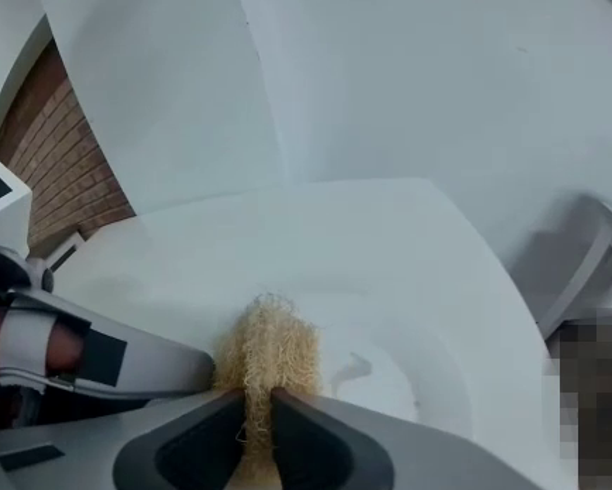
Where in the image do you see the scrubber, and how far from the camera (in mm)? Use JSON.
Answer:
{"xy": [265, 343], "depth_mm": 104}

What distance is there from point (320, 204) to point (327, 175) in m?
0.26

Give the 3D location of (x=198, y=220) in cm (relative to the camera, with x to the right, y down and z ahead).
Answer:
(-17.3, -4.4, 32.1)

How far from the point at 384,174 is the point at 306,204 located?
0.31 meters

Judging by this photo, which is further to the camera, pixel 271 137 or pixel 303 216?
pixel 271 137

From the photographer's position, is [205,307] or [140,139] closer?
[205,307]

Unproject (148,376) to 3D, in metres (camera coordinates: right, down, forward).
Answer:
(-0.063, 0.053, 0.061)

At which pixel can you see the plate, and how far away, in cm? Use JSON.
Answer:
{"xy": [412, 332], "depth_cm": 13.6}

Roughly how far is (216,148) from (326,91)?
26.7 centimetres

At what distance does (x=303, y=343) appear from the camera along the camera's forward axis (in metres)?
0.11

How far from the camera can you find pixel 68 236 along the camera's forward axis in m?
0.63

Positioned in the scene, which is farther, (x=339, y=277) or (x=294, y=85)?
(x=294, y=85)

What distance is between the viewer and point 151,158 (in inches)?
13.82

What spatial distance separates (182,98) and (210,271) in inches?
12.09

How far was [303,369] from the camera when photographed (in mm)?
101

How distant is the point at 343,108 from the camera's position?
44.4 centimetres

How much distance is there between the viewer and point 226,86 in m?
0.29

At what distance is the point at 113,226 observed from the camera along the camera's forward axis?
405mm

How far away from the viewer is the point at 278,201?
0.33m
